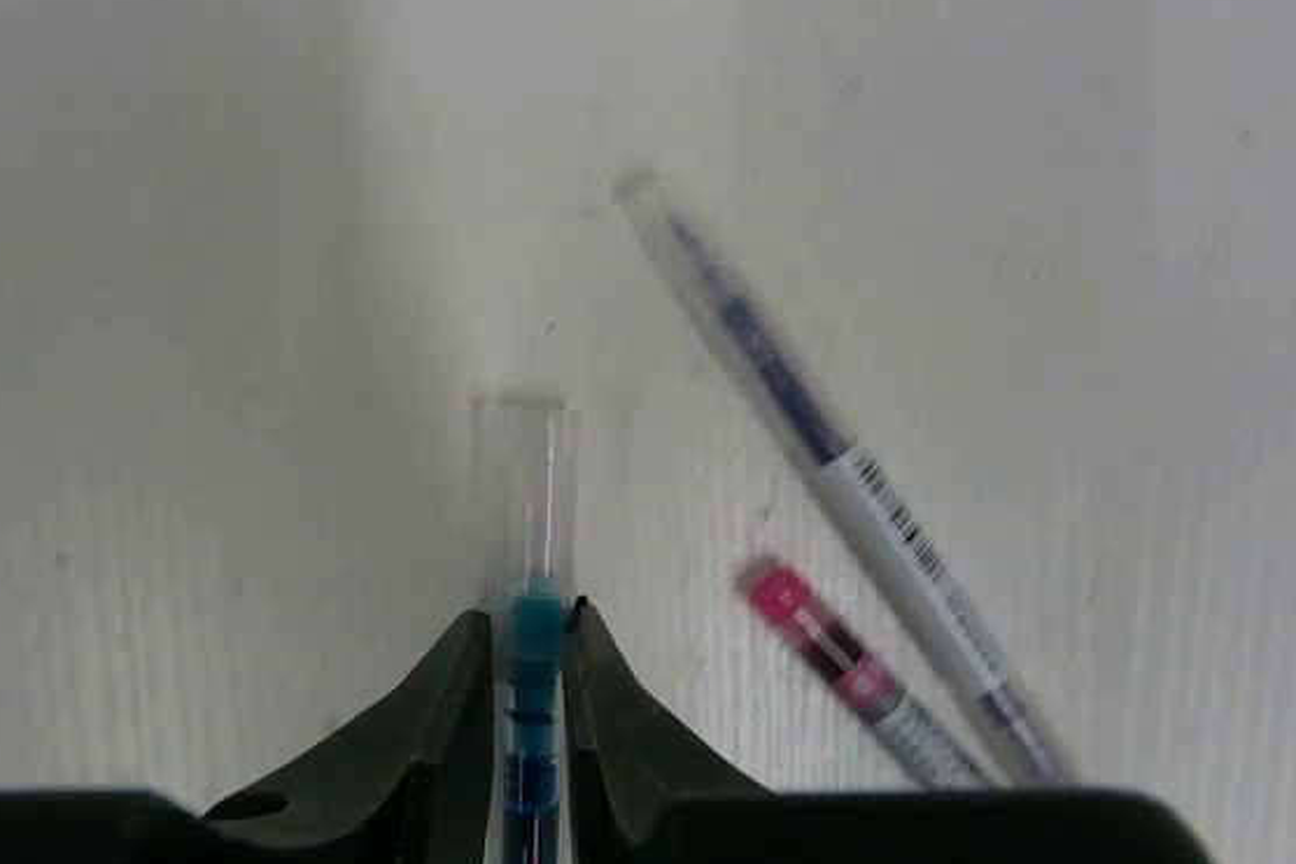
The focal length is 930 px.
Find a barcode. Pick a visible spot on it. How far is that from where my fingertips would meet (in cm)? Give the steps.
Where the fingertips would meet: at (531, 629), depth ≈ 14.9 cm
Barcode: at (905, 529), depth ≈ 15.6 cm
Forward = object depth - fingertip depth = 15.6 - 14.9 = 0.7 cm
Right of the fingertips ≈ 6.3 cm
Down from the fingertips ≈ -1.6 cm
Distance = √(forward² + right² + down²) = √(0.7² + 6.3² + (-1.6)²) = 6.5 cm
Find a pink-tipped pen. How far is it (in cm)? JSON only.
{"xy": [835, 667], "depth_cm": 15.5}
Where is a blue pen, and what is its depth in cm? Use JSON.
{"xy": [530, 713], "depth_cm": 14.8}
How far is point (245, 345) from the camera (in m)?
0.14
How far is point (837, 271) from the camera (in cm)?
15.0
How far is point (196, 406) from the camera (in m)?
0.14
